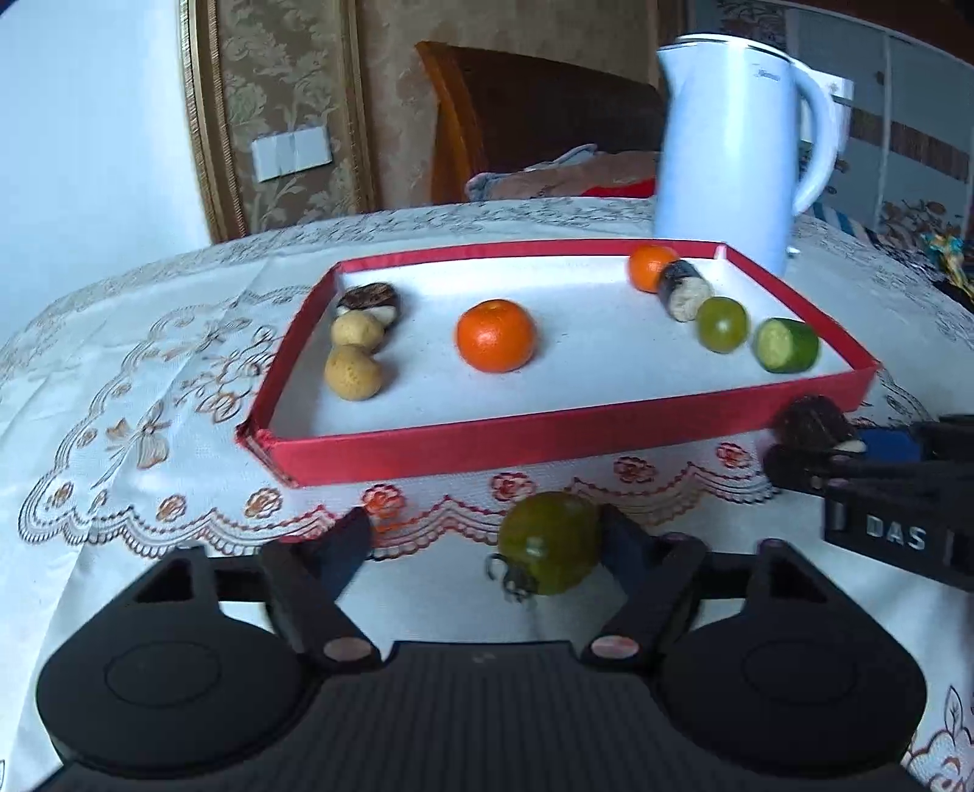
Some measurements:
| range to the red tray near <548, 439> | 17.9 cm |
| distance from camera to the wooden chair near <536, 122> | 125.2 cm |
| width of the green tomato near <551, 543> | 3.1 cm |
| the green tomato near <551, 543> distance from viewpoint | 12.5 cm |
